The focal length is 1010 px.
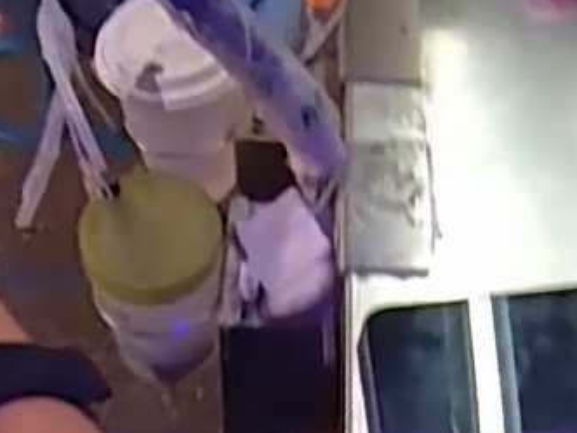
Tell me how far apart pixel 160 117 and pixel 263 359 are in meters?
0.18

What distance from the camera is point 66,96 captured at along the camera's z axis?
589mm

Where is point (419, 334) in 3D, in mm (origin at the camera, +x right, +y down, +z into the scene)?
(64, 57, 486)

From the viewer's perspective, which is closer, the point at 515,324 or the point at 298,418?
the point at 515,324

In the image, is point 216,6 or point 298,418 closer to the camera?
point 216,6

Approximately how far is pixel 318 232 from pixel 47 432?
313mm

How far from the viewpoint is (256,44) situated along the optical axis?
1.611ft

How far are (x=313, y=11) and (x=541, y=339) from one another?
273mm

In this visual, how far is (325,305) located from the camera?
55.8 centimetres

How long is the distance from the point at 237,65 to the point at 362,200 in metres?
0.10

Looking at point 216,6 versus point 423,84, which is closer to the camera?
point 216,6

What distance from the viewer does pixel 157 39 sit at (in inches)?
24.22

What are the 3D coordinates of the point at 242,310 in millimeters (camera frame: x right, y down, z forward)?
(-24, 52, 572)

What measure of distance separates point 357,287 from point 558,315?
0.10 meters

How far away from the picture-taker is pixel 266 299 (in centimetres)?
56.7

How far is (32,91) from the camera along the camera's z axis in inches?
39.76

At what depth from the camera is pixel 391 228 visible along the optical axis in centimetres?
53.3

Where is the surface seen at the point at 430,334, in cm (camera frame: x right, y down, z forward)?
(6.9, 5.7, 48.7)

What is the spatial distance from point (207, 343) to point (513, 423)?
231 millimetres

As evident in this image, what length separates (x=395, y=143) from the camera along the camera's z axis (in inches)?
22.42

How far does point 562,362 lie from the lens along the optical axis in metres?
0.48
